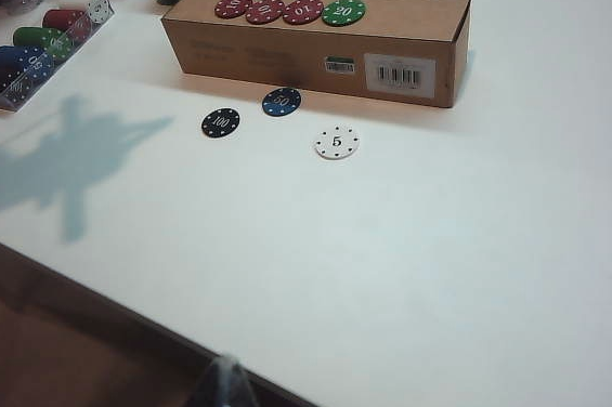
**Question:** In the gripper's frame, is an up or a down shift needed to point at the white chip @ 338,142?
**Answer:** It's down in the gripper's frame.

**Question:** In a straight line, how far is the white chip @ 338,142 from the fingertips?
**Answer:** The white chip @ 338,142 is 34.6 centimetres away.

